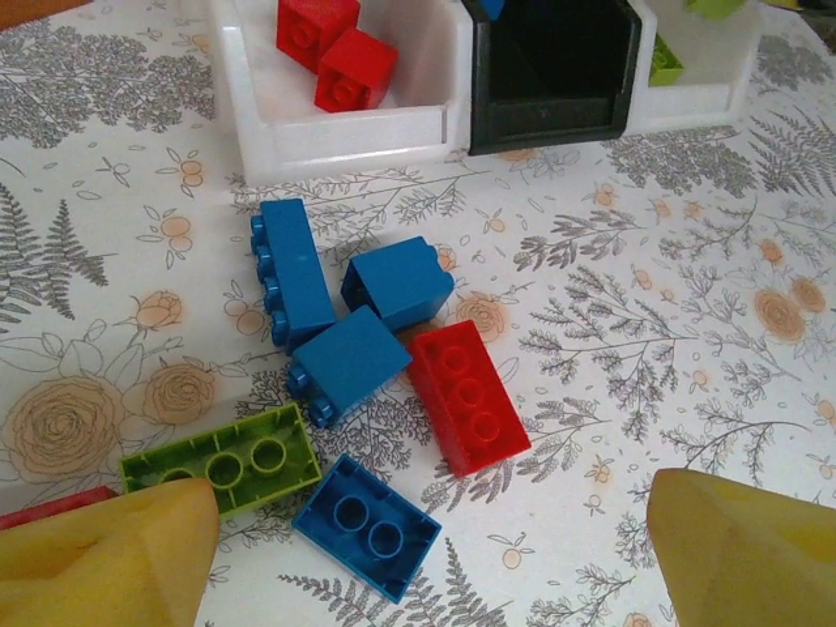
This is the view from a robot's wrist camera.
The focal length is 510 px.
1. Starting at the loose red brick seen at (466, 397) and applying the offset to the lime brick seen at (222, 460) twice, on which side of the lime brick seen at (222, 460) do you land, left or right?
left
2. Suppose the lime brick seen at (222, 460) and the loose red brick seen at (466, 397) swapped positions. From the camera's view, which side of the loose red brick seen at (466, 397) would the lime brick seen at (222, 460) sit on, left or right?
right
